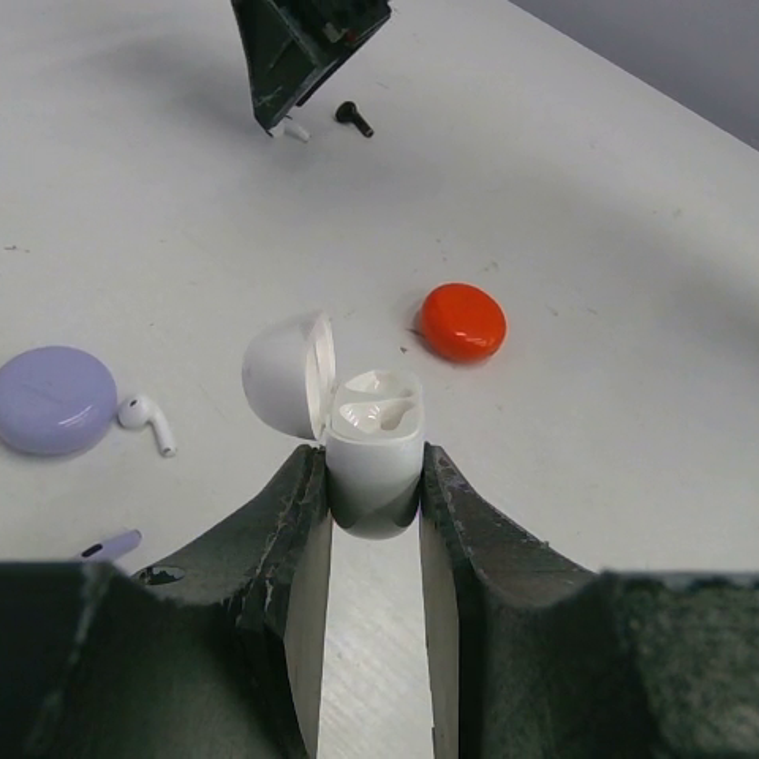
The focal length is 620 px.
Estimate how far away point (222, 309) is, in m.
0.324
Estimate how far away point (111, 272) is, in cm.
32.0
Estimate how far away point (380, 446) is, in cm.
12.0
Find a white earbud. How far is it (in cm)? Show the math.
Location: (138, 411)
Edges: (122, 403), (173, 439)
Size in pixels = √((173 - 122)² + (439 - 403)²) = 62 px
True size ≈ 2.8 cm
Depth = focal length × true size / size in pixels = 620 × 2.8 / 62 = 28.0 cm
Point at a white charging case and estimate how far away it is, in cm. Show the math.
Location: (366, 419)
Edges: (282, 323), (417, 503)
Size in pixels = √((417 - 282)² + (503 - 323)²) = 225 px
True size ≈ 4.7 cm
Depth = focal length × true size / size in pixels = 620 × 4.7 / 225 = 13.0 cm
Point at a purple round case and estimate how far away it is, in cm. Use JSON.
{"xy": [52, 396], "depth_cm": 25.1}
